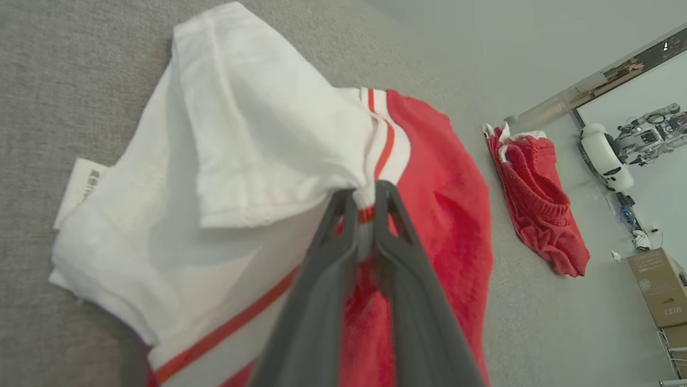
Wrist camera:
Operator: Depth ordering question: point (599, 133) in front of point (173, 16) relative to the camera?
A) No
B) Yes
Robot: A
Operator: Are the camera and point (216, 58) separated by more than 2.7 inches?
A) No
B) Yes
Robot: B
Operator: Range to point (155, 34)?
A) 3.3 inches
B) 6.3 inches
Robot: B
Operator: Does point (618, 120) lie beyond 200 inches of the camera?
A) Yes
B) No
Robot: B
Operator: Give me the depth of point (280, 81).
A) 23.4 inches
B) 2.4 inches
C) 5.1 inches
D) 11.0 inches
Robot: C
